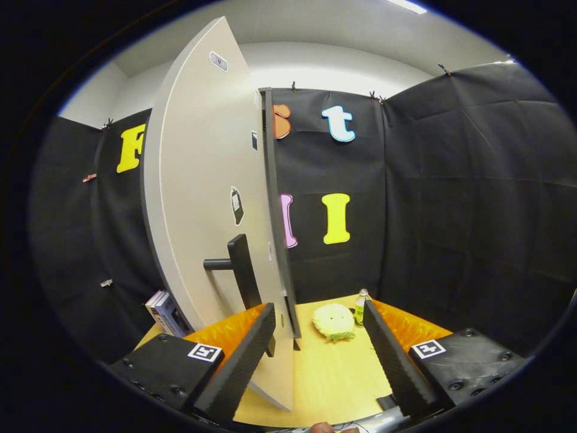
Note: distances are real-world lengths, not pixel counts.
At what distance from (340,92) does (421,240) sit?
103.6 centimetres

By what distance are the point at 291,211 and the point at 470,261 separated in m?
0.862

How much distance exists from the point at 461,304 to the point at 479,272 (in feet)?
0.669

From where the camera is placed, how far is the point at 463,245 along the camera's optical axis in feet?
1.836

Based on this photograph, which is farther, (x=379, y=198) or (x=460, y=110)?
(x=379, y=198)

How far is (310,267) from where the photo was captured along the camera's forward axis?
1.010 m

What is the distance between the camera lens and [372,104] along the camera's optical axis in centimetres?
93.6

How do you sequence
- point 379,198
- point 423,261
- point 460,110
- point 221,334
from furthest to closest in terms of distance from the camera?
point 379,198 > point 423,261 > point 460,110 > point 221,334

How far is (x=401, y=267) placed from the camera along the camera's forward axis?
91.5 centimetres

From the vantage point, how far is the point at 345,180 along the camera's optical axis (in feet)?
3.173

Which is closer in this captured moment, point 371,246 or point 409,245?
point 409,245

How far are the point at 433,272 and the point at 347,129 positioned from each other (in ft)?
3.113

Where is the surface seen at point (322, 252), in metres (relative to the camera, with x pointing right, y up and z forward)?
(0.176, -0.219, 1.006)

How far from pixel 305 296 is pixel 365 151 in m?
0.984

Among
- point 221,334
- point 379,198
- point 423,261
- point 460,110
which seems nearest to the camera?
point 221,334

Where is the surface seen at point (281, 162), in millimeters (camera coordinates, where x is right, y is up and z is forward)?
(-38, 297, 911)

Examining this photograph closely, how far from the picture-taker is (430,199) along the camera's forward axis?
2.396 feet

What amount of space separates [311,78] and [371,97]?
392mm

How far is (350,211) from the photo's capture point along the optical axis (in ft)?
3.252

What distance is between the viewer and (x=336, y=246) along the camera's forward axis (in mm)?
1010

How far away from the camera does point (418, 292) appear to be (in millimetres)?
791

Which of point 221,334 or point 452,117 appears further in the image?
point 452,117

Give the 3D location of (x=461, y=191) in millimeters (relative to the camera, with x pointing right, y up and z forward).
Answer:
(688, 128, 561)
